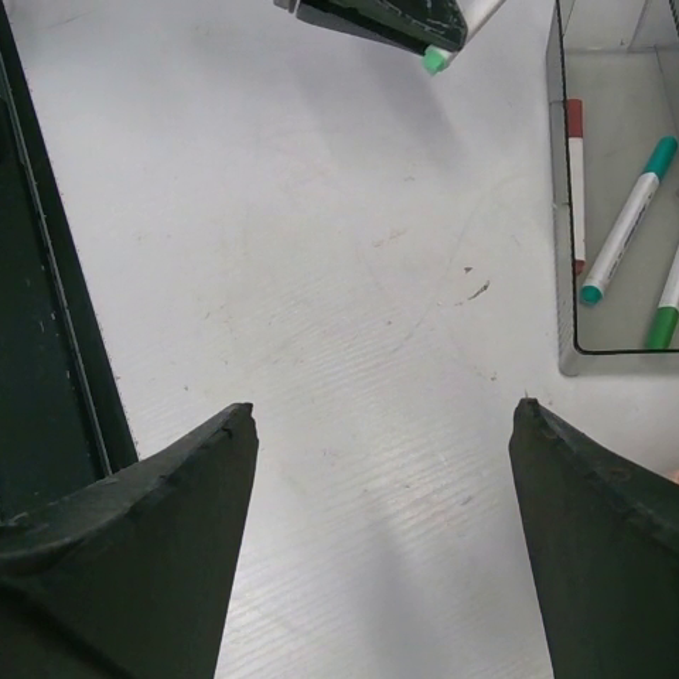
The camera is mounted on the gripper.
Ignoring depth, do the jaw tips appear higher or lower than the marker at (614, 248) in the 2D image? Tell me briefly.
In the 2D image, the jaw tips appear lower than the marker at (614, 248).
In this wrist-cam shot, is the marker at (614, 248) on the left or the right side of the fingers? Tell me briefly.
Easy: right.
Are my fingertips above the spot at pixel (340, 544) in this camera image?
Yes.
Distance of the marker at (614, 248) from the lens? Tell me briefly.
Estimated at 37.3cm.
